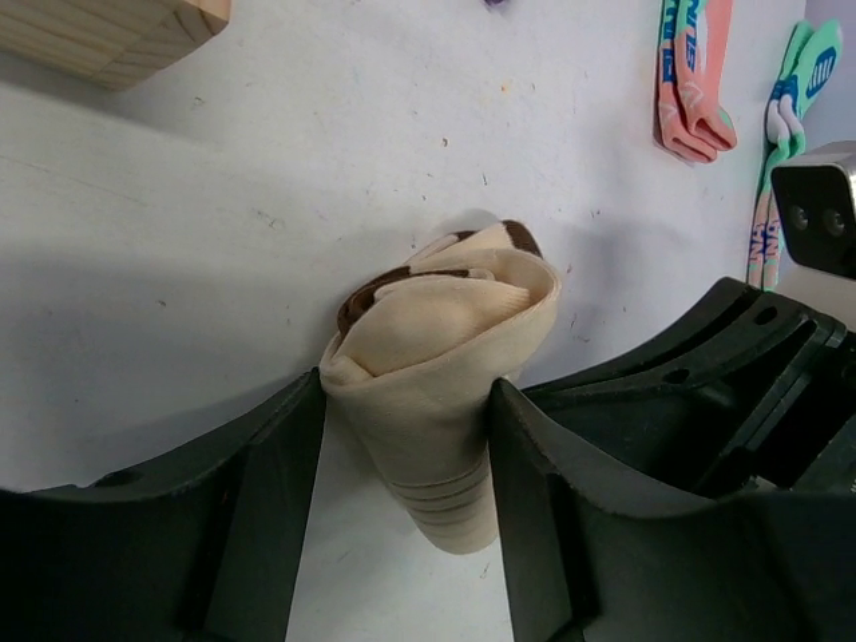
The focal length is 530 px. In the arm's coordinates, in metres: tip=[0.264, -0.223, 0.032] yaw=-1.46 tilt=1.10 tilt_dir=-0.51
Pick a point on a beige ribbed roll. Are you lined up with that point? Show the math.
Beige ribbed roll: pixel (442, 361)
Going straight down, the gripper lands at: (405, 386)
Gap right in the image ≈ -0.006 m (as if seen from straight overhead; perspective puts the point's pixel right of the landing spot)
Gap up in the image ≈ 0.010 m
Image right, in the arm's axes = (cos(yaw), sin(yaw)) = (cos(-1.46), sin(-1.46)) = (0.111, -0.994)
Image up, in the arm's axes = (-sin(yaw), cos(yaw)) = (0.994, 0.111)
Move = gap right · image right + gap up · image up = -0.006 · (0.111, -0.994) + 0.010 · (0.994, 0.111) = (0.009, 0.007) m
Target = tip + move = (0.264, -0.223) + (0.009, 0.007) = (0.273, -0.216) m
Length of the move = √(0.009² + 0.007²) = 0.011 m
Lined up (within 0.02 m)? 0.011 < 0.02, so yes
